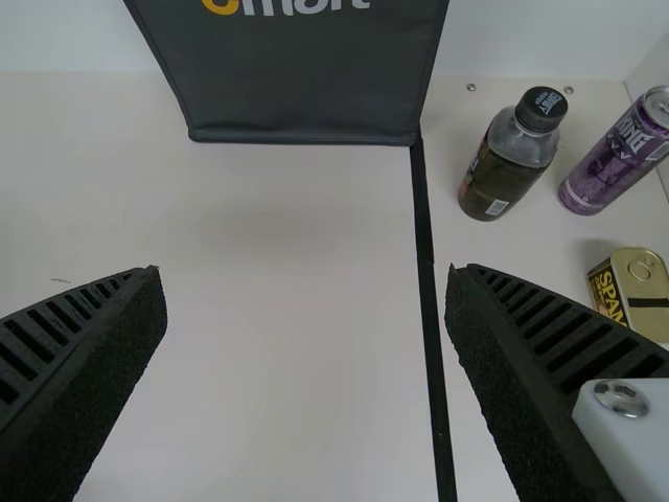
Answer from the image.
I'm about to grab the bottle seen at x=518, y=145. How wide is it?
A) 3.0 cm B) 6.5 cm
B) 6.5 cm
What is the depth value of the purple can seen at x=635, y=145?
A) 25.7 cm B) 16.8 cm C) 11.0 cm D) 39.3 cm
D) 39.3 cm
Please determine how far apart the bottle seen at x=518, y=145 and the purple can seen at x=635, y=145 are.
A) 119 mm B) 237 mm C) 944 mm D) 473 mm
A) 119 mm
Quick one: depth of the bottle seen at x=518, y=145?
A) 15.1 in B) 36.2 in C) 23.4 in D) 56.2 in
A) 15.1 in
